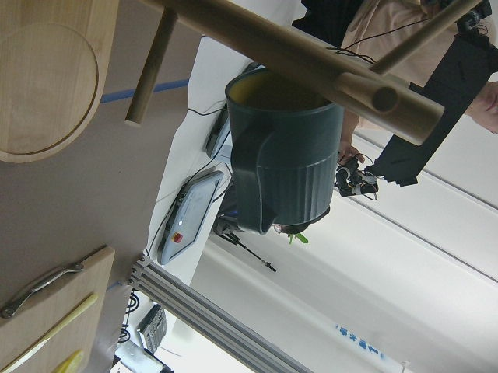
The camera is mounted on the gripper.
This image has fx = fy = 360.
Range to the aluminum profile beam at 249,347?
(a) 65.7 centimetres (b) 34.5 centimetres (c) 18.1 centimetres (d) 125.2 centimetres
a
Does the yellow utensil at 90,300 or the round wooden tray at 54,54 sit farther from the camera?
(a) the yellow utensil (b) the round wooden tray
a
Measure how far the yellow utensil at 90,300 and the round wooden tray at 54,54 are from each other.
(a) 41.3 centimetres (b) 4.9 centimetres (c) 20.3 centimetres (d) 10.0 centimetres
a
